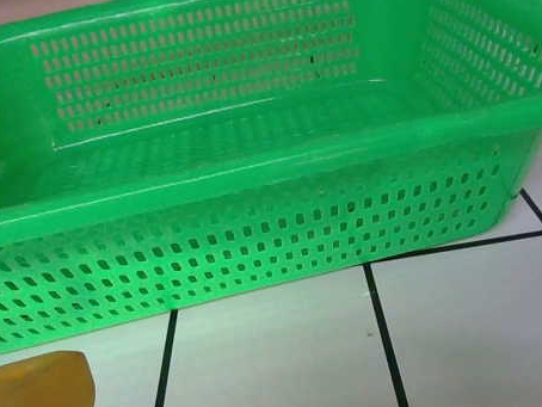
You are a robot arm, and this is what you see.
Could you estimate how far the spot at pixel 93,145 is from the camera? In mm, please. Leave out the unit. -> 380
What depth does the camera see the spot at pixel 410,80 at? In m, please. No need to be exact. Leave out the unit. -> 0.36
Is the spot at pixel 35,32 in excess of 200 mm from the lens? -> yes
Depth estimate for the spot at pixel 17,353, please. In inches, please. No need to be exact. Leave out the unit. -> 9
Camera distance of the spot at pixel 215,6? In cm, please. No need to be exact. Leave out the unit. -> 36
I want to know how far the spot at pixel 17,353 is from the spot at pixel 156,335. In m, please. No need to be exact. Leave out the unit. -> 0.07
